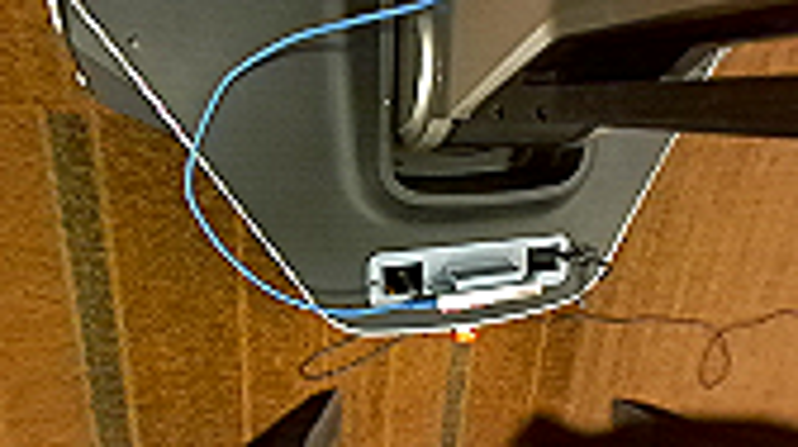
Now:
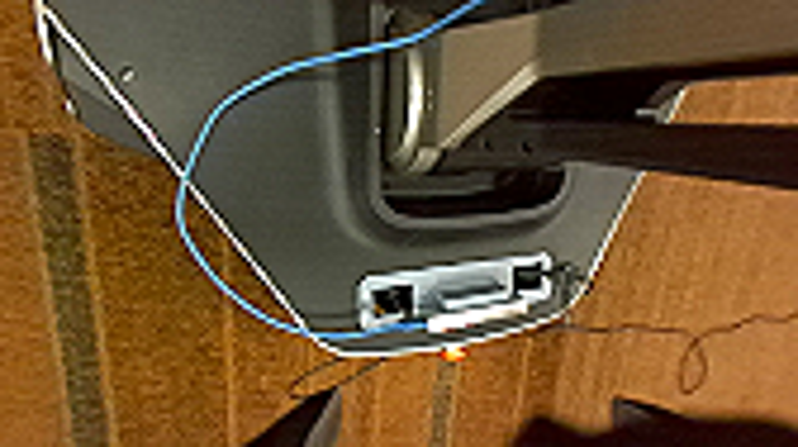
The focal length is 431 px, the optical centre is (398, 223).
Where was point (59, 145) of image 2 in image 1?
[73, 121]
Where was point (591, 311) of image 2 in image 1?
[610, 301]
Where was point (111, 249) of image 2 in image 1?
[128, 227]
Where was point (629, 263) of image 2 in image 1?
[649, 253]
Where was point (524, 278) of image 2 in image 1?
[539, 259]
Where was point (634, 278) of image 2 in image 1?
[655, 267]
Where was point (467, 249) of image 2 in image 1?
[480, 229]
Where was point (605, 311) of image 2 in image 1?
[624, 301]
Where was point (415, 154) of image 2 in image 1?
[425, 127]
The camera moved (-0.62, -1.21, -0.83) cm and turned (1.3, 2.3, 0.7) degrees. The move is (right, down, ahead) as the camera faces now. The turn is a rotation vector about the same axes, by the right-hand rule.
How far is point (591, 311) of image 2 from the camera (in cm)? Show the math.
In image 1: (610, 301)
Lens distortion: small
Corrected for the turn = (610, 301) rotated by (-1.3, -2.3, -0.7) degrees = (591, 307)
Shift in y = 307 - 311 = -4 px, too small to triangulate
Estimated depth ≈ 104.4 cm
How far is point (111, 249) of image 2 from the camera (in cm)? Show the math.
In image 1: (128, 227)
Lens distortion: small
Corrected for the turn = (128, 227) rotated by (-1.3, -2.3, -0.7) degrees = (103, 241)
Shift in x = 103 - 111 = -8 px, too small to triangulate
Estimated depth ≈ 62.5 cm
